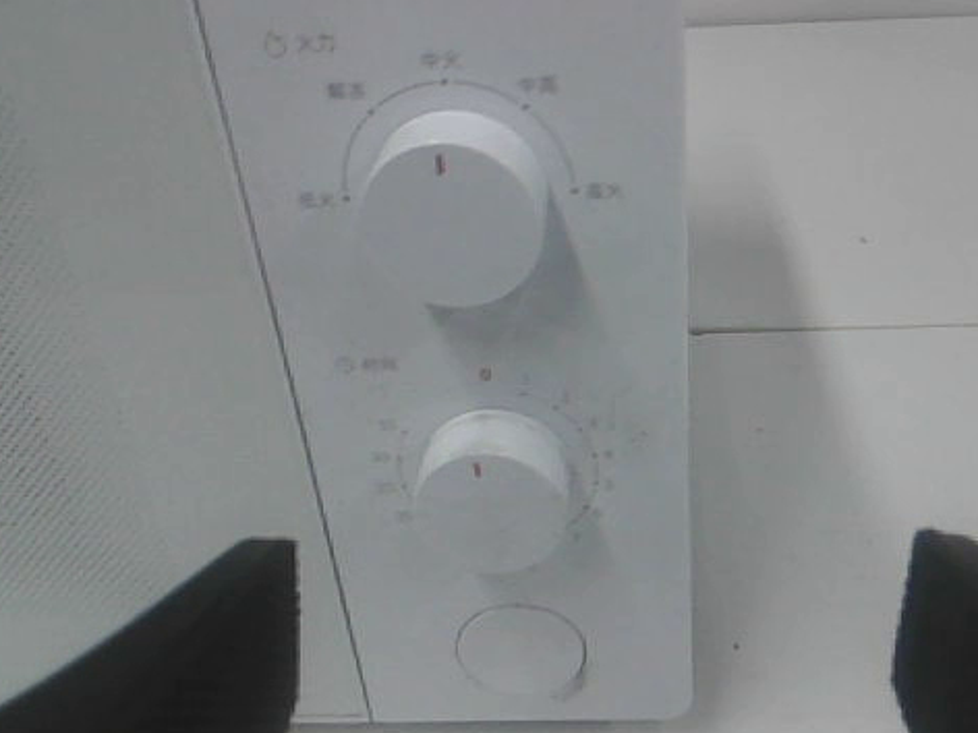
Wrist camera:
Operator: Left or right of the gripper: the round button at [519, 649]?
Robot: Left, judging by the image.
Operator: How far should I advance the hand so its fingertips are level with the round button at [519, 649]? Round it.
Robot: Still 13 centimeters.
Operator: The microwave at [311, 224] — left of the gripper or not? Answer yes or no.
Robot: yes
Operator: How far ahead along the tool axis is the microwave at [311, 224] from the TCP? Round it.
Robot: 12 centimeters along the approach axis.
